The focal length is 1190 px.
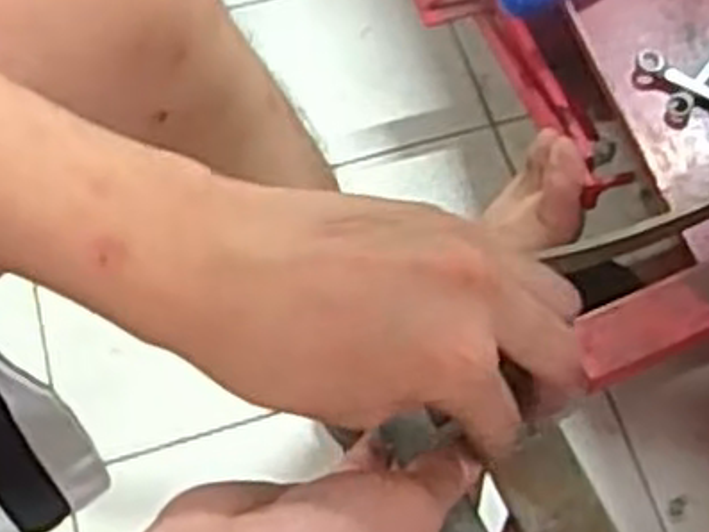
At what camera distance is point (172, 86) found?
467 mm

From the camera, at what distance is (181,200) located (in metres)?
0.35

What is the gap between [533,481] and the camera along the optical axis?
412mm

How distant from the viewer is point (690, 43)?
80.2 centimetres

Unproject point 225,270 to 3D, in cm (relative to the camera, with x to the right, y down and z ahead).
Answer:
(-3.7, 0.1, 34.4)

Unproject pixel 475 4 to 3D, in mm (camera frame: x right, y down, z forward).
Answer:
(95, -204, 918)

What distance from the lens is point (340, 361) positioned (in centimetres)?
34.1

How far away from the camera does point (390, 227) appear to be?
35.3cm

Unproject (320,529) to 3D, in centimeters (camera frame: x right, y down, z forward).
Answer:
(-0.9, 7.5, 34.7)

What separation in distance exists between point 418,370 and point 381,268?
0.03 m

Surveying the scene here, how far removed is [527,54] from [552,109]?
5.2 cm

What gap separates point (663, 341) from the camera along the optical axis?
2.225 feet

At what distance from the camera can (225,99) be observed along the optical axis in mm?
504

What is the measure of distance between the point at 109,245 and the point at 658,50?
1.836ft

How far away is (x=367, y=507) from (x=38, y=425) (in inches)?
6.51

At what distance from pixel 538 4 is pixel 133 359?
0.43m

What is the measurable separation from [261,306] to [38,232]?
6.5 centimetres

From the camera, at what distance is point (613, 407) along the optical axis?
2.828 feet

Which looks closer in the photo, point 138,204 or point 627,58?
point 138,204
